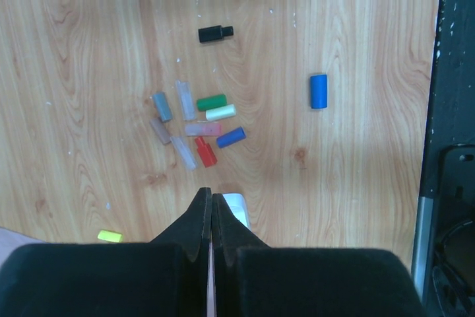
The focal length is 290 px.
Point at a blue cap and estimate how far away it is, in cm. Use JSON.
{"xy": [318, 79], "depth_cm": 26.3}
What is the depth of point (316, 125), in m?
0.29
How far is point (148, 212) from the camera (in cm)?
35.9
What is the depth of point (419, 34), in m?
0.25
